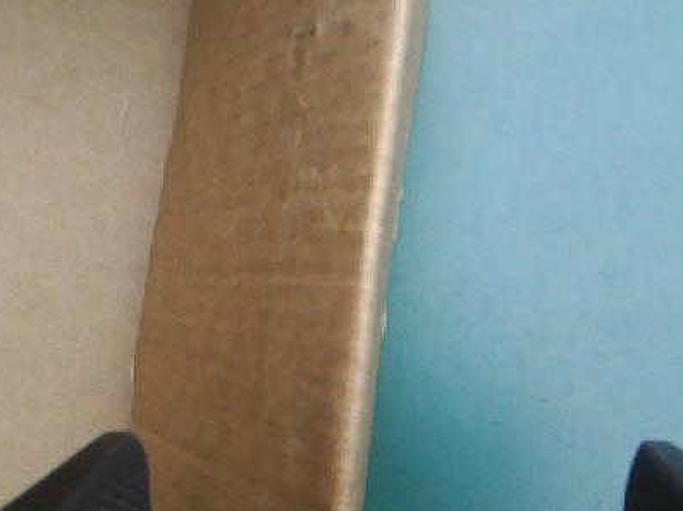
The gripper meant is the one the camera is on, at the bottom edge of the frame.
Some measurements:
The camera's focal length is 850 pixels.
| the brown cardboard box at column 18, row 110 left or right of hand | Left. |
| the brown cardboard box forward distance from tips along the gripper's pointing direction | 14 cm. |
